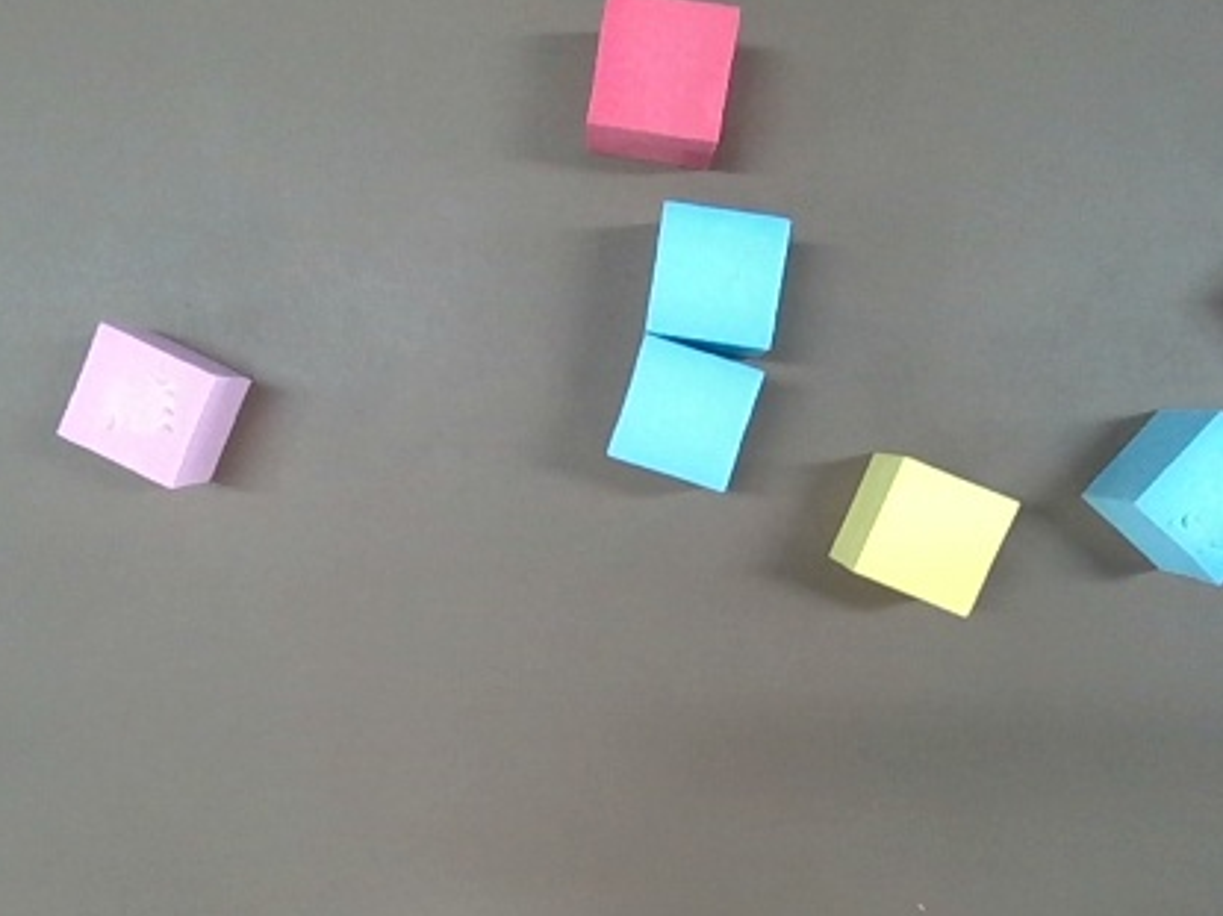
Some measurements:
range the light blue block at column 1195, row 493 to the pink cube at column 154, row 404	50 centimetres
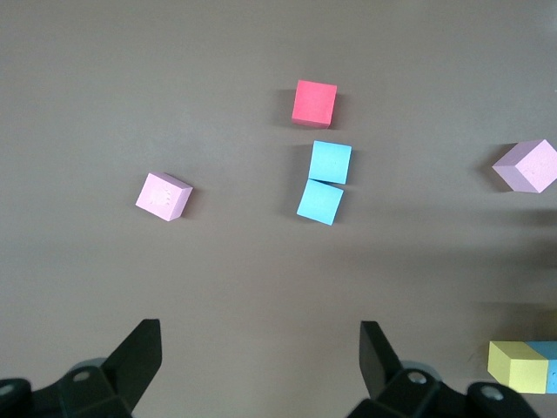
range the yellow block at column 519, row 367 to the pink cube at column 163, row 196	66 centimetres
